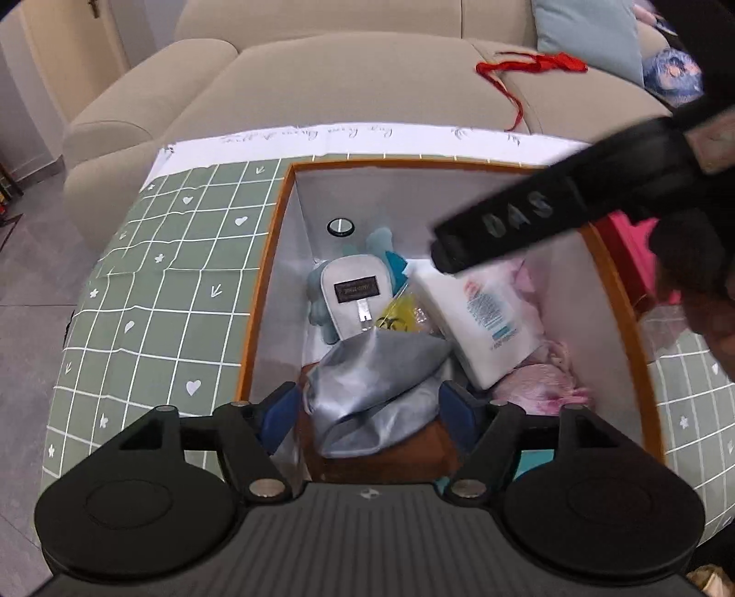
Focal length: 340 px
> When you look at this picture and think about how far things are from the camera, which would you say is nearer, the spot at (253, 199) or the spot at (243, 396)?
the spot at (243, 396)
> depth from camera for the spot at (542, 130)
around 50.7 centimeters
> Which one is more in the foreground, the spot at (407, 145) or the spot at (507, 409)?
the spot at (507, 409)
> Tell me the distance from the camera to the spot at (295, 66).
around 65.0 centimeters
> the depth at the spot at (617, 104)?
around 56.9 centimeters
> How far do you reckon the spot at (253, 199) is from the spot at (243, 396)?
around 30.5 centimeters
> Determine the distance from the spot at (407, 145) to the spot at (617, 104).
around 64.3 centimeters
